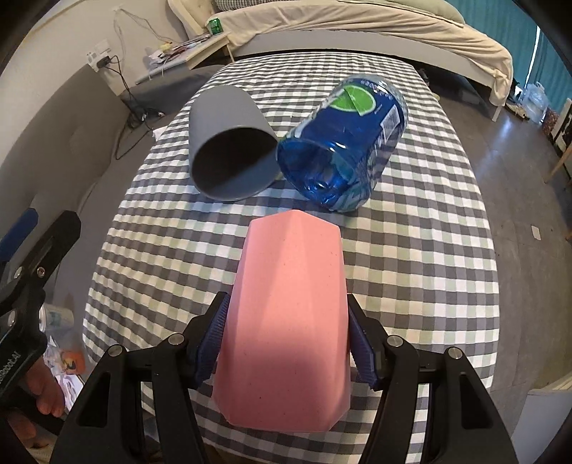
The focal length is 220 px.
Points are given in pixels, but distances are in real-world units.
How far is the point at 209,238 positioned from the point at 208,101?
4.72 inches

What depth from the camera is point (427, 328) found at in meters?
0.115

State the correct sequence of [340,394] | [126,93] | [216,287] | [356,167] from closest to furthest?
[340,394], [356,167], [216,287], [126,93]

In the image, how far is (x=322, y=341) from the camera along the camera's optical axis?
0.266ft

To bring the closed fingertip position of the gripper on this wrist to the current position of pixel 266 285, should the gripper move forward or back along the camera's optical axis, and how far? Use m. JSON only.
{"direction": "back", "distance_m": 0.038}

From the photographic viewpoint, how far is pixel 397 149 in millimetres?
181

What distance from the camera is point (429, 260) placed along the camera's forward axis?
13.4cm

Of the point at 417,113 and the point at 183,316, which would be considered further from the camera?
the point at 417,113

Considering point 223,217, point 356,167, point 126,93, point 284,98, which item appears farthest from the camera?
point 126,93

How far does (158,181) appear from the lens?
215mm

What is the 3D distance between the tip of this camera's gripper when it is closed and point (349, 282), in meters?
0.044

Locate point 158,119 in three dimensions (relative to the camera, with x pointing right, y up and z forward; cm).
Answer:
(-52.2, 49.6, 69.8)

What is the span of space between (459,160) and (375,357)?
0.715 feet

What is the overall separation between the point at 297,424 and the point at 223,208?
165 millimetres

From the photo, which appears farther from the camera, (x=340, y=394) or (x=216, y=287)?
(x=216, y=287)

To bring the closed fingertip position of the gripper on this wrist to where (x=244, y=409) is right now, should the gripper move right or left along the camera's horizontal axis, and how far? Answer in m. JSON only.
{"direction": "left", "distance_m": 0.017}

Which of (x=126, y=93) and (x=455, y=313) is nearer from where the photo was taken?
(x=455, y=313)

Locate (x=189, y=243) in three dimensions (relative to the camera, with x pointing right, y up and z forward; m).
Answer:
(-0.081, -0.004, 0.174)

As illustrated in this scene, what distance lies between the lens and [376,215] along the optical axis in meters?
0.156

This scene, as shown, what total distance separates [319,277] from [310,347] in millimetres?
31

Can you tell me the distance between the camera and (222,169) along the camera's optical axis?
193 mm

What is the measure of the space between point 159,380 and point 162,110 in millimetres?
985

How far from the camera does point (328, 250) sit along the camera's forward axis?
0.105 metres

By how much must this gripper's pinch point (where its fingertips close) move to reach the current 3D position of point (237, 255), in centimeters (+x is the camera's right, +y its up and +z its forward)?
(-3.7, 2.5, 3.3)

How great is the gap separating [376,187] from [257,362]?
15.4 centimetres

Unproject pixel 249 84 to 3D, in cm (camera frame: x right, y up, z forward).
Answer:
(-5.6, 24.6, 28.3)

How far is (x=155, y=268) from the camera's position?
0.169 metres
